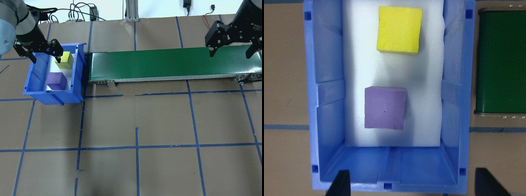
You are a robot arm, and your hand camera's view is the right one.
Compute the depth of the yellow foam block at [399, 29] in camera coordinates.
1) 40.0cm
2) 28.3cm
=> 2) 28.3cm
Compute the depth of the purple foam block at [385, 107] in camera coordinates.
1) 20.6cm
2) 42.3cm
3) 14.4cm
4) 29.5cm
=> 4) 29.5cm
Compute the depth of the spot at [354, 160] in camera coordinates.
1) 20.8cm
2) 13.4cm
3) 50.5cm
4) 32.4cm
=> 4) 32.4cm
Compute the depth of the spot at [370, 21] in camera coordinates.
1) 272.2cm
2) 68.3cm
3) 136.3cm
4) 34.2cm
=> 4) 34.2cm
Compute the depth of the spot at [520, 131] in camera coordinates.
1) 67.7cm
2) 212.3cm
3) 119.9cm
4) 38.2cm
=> 4) 38.2cm
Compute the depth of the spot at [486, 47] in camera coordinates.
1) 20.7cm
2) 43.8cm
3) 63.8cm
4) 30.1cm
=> 4) 30.1cm
